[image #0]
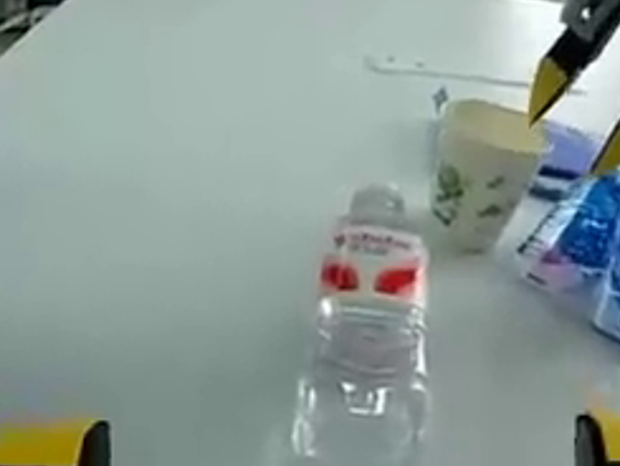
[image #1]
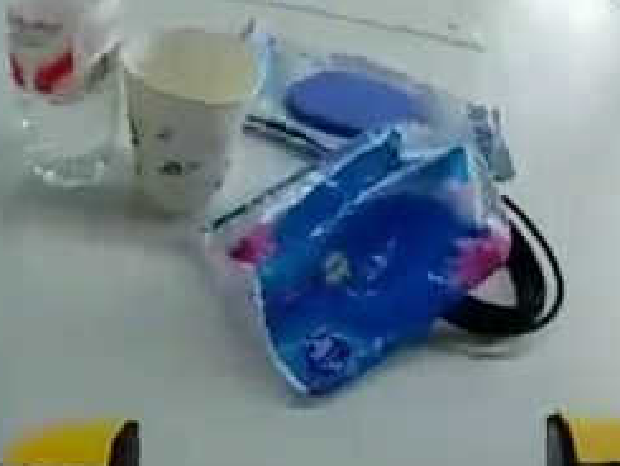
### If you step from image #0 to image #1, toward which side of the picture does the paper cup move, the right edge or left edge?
left edge

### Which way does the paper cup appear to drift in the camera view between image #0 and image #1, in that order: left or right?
left

